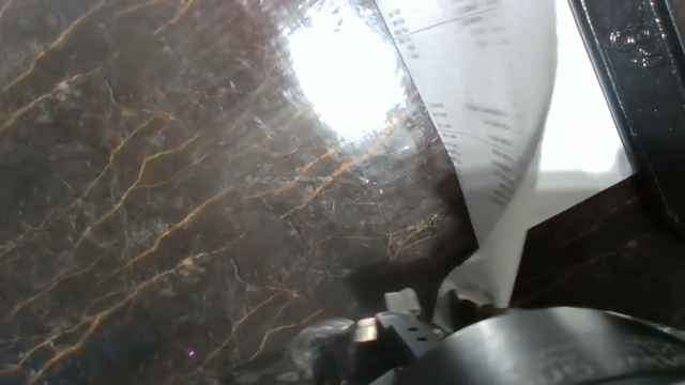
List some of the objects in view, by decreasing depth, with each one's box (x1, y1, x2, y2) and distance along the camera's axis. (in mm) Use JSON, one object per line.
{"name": "white paper sheet", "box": [531, 0, 633, 226], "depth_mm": 299}
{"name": "black plastic tray", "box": [569, 0, 685, 235], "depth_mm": 283}

